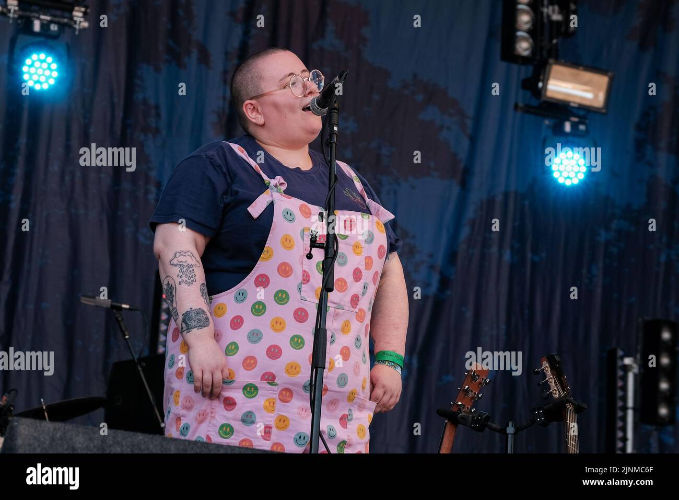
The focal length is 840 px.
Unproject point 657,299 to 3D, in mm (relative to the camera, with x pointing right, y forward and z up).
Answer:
(1972, 5180, -306)

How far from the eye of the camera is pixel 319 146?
4848mm

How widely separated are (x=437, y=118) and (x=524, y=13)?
31.5 inches

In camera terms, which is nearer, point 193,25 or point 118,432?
point 118,432

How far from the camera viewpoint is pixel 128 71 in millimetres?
4605

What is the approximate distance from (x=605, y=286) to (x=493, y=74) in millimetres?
1473

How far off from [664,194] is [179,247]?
396cm

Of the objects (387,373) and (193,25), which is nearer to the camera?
(387,373)

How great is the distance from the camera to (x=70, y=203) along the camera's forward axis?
4.44m

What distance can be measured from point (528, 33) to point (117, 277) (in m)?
2.78

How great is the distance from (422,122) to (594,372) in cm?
183

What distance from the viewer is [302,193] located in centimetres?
221

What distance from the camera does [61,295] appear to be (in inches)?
171

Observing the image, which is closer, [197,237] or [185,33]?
[197,237]

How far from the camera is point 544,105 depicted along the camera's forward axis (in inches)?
199

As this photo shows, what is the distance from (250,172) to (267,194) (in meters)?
0.09

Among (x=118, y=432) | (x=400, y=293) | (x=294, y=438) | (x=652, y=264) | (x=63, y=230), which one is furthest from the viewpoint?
(x=652, y=264)

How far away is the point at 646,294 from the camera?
5.16 metres

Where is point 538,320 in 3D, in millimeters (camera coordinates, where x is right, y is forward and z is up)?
(1195, 5016, -424)

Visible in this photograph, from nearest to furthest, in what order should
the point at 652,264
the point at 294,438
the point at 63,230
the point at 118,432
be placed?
the point at 118,432, the point at 294,438, the point at 63,230, the point at 652,264

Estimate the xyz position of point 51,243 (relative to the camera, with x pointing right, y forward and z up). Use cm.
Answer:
(-150, 437, 3)

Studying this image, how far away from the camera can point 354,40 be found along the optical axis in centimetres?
500

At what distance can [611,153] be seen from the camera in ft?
17.2
